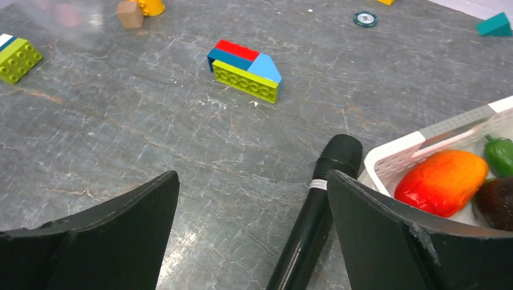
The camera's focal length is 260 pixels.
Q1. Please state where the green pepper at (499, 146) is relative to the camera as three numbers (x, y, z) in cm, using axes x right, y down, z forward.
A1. (26.5, 0.1, 28.1)

